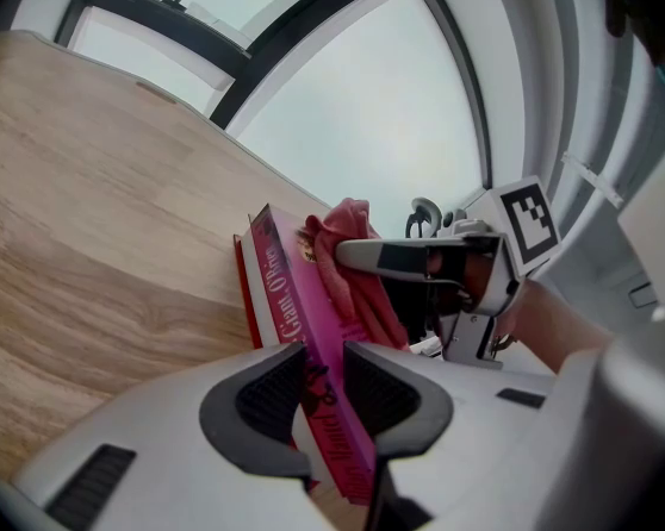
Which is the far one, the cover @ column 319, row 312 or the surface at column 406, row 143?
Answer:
The surface at column 406, row 143
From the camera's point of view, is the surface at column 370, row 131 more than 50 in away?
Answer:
No
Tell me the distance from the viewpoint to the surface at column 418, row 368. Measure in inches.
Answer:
About 3.0 in
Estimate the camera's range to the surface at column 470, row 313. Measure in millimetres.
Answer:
About 128 mm
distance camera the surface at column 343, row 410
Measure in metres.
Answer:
About 0.085 m
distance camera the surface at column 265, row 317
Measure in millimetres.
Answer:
About 135 mm
